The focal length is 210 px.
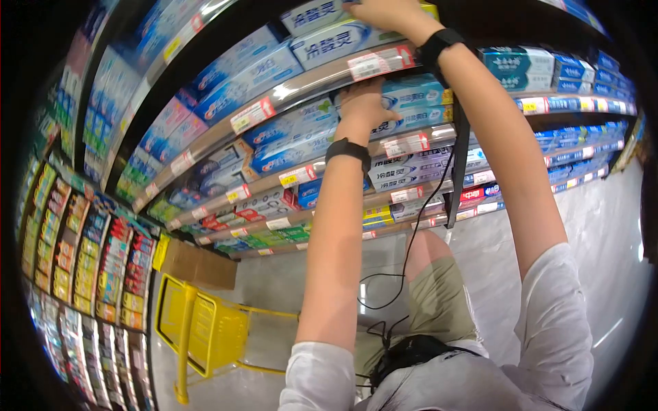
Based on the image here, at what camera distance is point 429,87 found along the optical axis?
0.302 metres

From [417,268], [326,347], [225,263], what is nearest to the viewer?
[326,347]

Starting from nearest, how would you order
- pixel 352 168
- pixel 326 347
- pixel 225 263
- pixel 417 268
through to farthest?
pixel 326 347 < pixel 352 168 < pixel 417 268 < pixel 225 263

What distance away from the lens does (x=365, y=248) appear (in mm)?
938

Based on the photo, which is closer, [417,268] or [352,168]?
[352,168]

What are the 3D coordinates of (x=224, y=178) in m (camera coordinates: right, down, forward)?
(-0.307, -0.088, 0.518)

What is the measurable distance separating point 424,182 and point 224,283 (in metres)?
1.209

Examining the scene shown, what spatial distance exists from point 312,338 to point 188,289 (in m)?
0.373

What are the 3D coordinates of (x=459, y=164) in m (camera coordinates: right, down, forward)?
(0.312, -0.115, 0.457)

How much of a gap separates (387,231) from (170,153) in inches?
30.29

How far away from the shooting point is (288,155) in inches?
17.97

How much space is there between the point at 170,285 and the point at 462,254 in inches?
47.82

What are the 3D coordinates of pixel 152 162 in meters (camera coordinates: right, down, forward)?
(-0.508, -0.132, 0.406)

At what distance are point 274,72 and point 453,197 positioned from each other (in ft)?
1.940

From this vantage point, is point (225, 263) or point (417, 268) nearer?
point (417, 268)

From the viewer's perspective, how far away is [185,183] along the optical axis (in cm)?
53.7

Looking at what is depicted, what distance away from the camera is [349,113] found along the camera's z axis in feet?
0.988

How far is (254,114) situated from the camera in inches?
12.62

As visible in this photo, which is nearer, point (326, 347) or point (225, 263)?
point (326, 347)

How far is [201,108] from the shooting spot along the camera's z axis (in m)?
0.308

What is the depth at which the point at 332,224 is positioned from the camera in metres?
0.227

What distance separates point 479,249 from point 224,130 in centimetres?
91.0

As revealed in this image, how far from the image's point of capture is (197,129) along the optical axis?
1.157 ft
